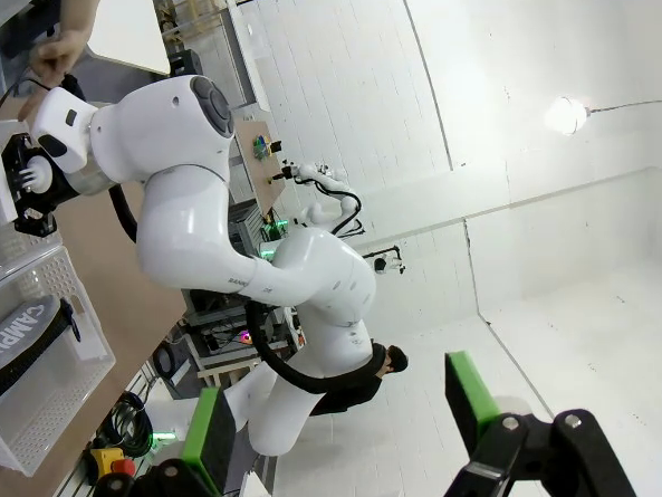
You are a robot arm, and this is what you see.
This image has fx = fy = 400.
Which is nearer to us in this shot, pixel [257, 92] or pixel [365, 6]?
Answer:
Pixel [257, 92]
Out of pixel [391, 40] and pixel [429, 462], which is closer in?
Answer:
Pixel [429, 462]
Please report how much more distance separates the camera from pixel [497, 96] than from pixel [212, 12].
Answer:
1.21 m
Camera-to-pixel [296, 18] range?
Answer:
3.74 m
